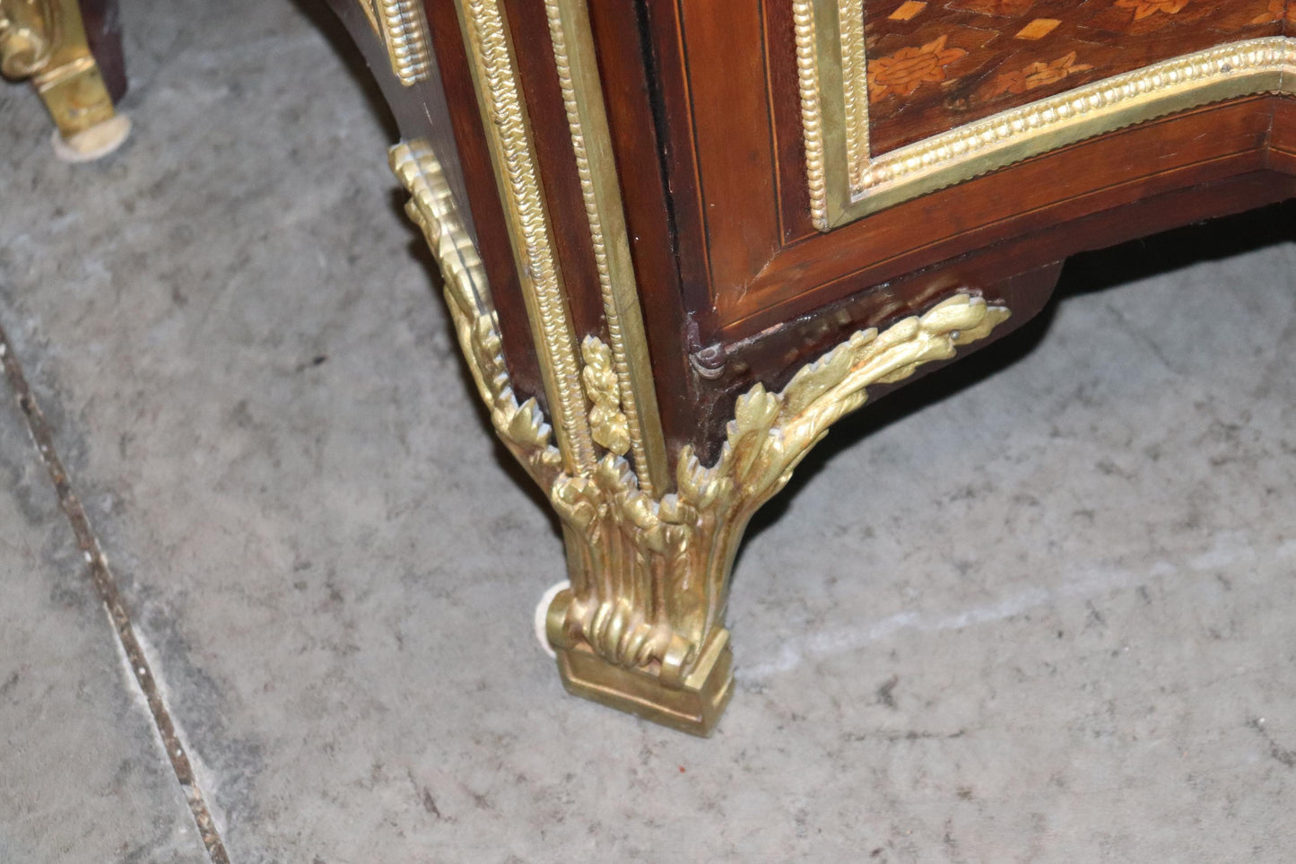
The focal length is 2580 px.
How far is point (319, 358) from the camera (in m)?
1.316
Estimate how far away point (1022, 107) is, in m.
0.978
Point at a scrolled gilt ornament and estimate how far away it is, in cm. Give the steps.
Position in the image: (714, 503)
Edges: (562, 640), (978, 297)
Size in the image = √((978 − 562)² + (640 − 297)²) = 539 px
Real size ≈ 22.0 cm
Depth = focal length × real size ÷ size in the image = 2580 × 22.0 ÷ 539 = 105.3 cm
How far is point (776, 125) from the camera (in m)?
0.937
